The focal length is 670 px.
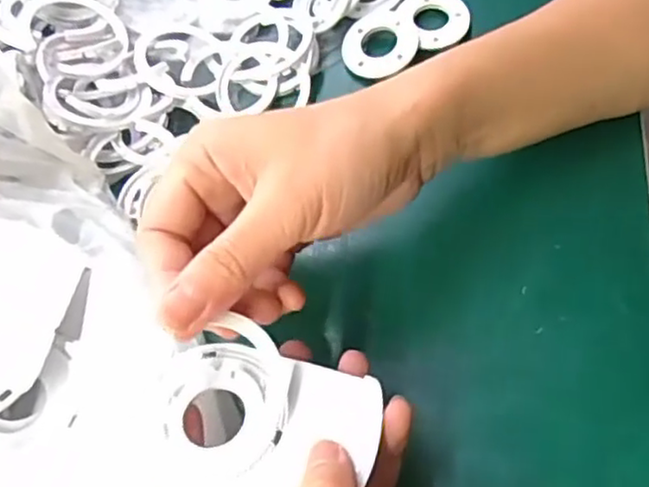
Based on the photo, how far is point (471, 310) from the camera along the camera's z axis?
0.311 m

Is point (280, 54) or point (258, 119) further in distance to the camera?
point (280, 54)

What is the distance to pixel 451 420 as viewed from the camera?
0.292 metres

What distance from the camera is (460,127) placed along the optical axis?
271 millimetres

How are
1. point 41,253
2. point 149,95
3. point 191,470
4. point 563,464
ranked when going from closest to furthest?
point 191,470 < point 563,464 < point 41,253 < point 149,95

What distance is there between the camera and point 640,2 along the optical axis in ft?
0.958

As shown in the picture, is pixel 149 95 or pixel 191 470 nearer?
pixel 191 470

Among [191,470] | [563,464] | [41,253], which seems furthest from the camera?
[41,253]

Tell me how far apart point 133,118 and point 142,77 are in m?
0.026

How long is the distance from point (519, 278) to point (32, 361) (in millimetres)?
209

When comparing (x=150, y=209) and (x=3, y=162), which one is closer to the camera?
(x=150, y=209)

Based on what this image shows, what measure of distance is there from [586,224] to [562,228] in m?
0.013

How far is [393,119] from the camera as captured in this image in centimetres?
24.8

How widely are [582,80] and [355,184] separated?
0.129 meters

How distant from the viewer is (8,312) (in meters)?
0.297

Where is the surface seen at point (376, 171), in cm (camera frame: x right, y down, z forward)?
(2.0, -2.7, 24.5)

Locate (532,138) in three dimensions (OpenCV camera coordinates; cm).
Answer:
(9.8, -4.9, 30.0)

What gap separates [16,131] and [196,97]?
9.0 centimetres

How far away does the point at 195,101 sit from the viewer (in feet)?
1.231

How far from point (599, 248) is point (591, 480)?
106 mm

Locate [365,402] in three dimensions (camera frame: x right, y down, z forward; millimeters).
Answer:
(17, 57, 252)

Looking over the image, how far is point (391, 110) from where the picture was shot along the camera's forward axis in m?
0.250

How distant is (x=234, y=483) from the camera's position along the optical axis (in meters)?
0.245
